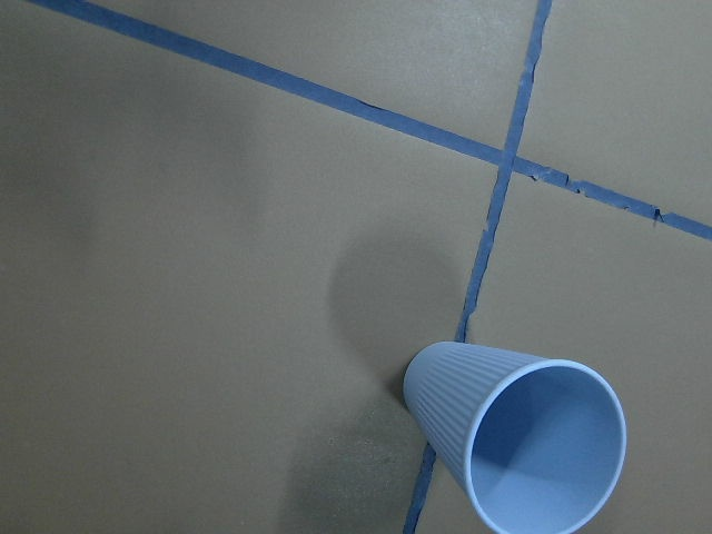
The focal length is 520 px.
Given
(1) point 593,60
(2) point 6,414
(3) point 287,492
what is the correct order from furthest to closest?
(1) point 593,60 → (3) point 287,492 → (2) point 6,414

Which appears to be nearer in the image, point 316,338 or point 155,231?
point 155,231

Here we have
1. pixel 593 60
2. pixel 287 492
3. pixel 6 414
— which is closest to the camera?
pixel 6 414

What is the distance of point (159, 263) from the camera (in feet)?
0.913

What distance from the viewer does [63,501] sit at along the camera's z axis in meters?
0.273

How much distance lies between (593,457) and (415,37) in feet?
0.824

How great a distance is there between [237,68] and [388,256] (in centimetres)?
13.6

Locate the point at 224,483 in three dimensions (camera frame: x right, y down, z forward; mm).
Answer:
(-76, 122, 296)

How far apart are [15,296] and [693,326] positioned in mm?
442

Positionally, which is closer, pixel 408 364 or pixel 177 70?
pixel 177 70

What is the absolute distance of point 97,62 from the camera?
263mm

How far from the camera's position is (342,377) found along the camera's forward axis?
31.2 centimetres

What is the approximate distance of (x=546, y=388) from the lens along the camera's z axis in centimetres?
27.7

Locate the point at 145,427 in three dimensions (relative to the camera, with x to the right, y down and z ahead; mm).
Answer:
(-115, 86, 282)

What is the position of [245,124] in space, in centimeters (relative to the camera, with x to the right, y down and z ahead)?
(-6.1, -8.1, 28.6)

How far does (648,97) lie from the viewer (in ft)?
1.178

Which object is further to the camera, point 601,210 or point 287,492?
point 601,210

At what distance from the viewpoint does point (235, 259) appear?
28.9cm

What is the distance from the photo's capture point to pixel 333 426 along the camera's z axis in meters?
0.312

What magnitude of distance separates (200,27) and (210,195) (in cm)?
8.9

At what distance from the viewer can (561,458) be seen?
0.267 metres

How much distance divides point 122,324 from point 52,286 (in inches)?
1.53

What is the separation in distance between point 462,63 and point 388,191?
0.092 metres
